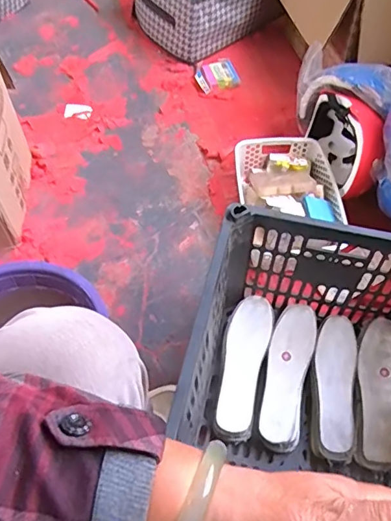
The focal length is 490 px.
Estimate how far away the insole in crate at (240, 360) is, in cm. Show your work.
Opposite edges: (256, 295), (226, 441)
Physical size ≈ 24.9 cm
Size in the image = √((256 − 226)² + (441 − 295)²) = 149 px
Distance = focal length × physical size / size in the image = 490 × 24.9 / 149 = 81.9 cm
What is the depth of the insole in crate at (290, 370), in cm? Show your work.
Opposite edges: (300, 304), (274, 452)
Physical size ≈ 24.6 cm
Size in the image = √((300 − 274)² + (452 − 304)²) = 150 px
Distance = focal length × physical size / size in the image = 490 × 24.6 / 150 = 80.4 cm
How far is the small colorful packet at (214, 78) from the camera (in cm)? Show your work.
Opposite edges: (196, 82), (236, 71)
Physical size ≈ 11.1 cm
Size in the image = √((236 − 196)² + (82 − 71)²) = 41 px
Distance = focal length × physical size / size in the image = 490 × 11.1 / 41 = 132.7 cm
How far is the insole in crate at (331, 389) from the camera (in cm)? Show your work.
Opposite edges: (335, 315), (332, 461)
Physical size ≈ 24.1 cm
Size in the image = √((335 − 332)² + (461 − 315)²) = 146 px
Distance = focal length × physical size / size in the image = 490 × 24.1 / 146 = 80.9 cm
